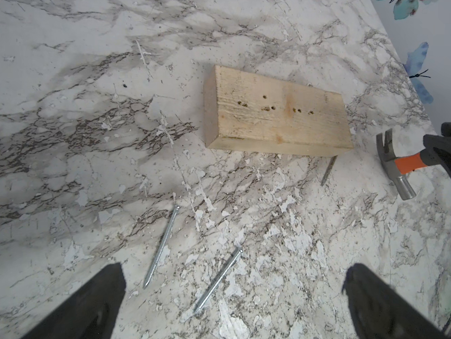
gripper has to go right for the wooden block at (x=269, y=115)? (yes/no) Yes.
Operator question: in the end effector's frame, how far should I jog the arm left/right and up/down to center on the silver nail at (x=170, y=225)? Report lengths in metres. 0.058 left, 0.075 down
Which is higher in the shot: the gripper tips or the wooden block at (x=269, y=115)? The wooden block at (x=269, y=115).
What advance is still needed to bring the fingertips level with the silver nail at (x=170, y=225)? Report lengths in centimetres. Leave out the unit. 9.8
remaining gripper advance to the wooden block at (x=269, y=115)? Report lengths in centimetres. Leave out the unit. 18.4
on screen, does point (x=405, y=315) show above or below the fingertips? Below.
